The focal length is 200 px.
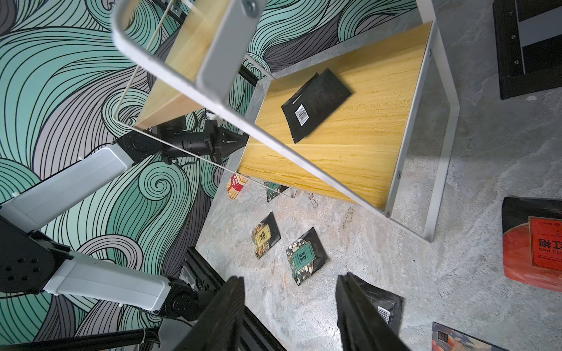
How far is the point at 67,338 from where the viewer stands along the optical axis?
1.860ft

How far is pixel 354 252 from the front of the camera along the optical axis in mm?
336

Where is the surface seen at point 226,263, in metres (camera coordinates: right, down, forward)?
(-0.173, 0.245, 0.572)

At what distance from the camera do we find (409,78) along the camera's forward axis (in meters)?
0.199

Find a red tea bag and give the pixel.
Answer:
(532, 243)

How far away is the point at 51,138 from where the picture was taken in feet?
1.744

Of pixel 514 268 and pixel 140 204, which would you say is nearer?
pixel 514 268

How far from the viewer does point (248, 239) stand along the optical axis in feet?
1.760

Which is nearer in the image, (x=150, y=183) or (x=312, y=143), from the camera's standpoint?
(x=312, y=143)

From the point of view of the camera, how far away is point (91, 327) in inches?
23.67

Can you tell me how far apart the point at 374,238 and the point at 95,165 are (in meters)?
0.540

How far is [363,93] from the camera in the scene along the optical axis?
232mm

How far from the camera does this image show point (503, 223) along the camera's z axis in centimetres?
22.9

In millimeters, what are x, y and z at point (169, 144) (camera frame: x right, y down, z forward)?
(-271, -61, 456)

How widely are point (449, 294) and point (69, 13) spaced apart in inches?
39.67

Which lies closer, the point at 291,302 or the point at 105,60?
the point at 291,302

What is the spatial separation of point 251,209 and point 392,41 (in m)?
0.473

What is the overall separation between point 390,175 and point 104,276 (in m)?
0.534
